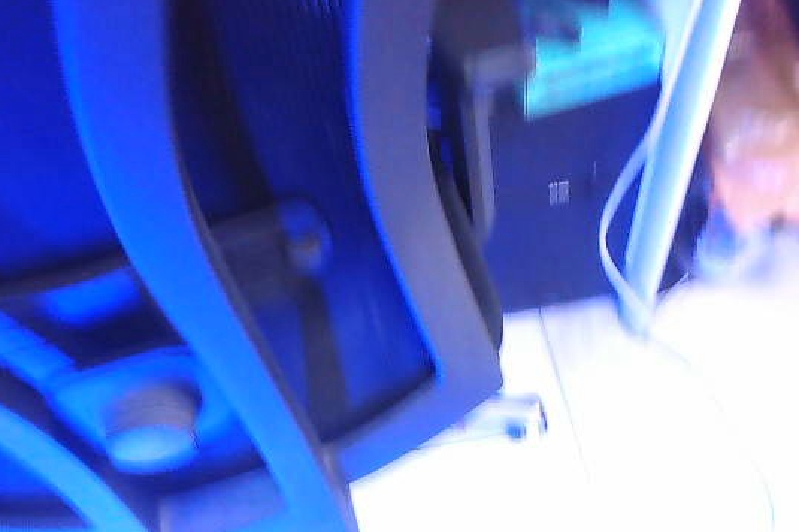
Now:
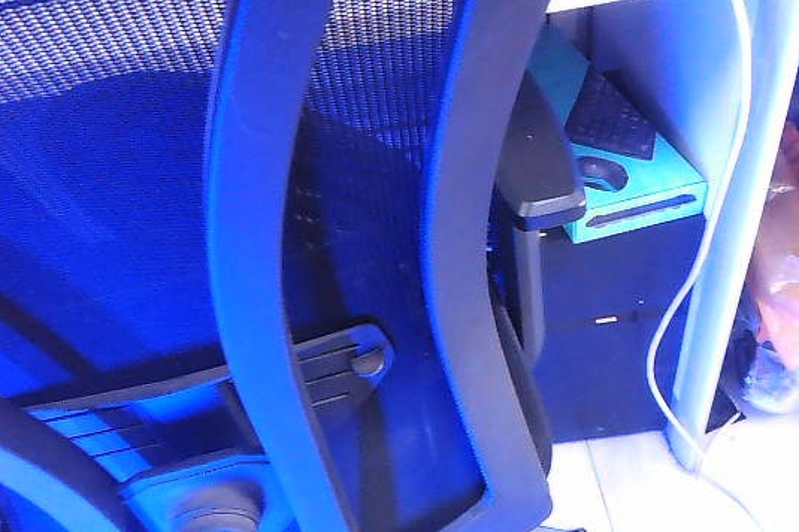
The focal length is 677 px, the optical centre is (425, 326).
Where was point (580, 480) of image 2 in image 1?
[532, 348]
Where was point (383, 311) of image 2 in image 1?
[313, 186]
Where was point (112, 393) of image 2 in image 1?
[11, 286]
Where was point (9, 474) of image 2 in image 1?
out of view
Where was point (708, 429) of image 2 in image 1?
[659, 291]
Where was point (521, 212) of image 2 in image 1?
[466, 66]
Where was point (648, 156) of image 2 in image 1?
[604, 2]
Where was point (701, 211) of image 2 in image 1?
[658, 63]
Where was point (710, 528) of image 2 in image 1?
[656, 388]
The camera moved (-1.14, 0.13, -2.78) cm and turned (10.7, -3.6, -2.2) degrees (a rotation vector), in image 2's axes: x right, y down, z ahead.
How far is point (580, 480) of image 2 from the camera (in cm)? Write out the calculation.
Match in image 1: (532, 348)
Lens distortion: small
Without the rotation = (532, 348) rotated by (-10.7, 3.6, 2.2) degrees = (576, 483)
Shift in x = 576 - 580 = -4 px, too small to triangulate
Depth by eye: about 105.8 cm
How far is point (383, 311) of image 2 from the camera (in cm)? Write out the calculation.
Match in image 1: (313, 186)
Lens distortion: small
Without the rotation = (313, 186) rotated by (-10.7, 3.6, 2.2) degrees = (361, 312)
Shift in x = 361 - 383 = -22 px
Pixels from centre = 361 - 425 = -64 px
Depth = (focal length * move right - pixels from centre * move ahead) / shift = (677 * (-1.14) - (-64) * (-2.78)) / (-22) = (-771.78 - 177.92) / (-22) = -949.7 / (-22) = 43.2 cm
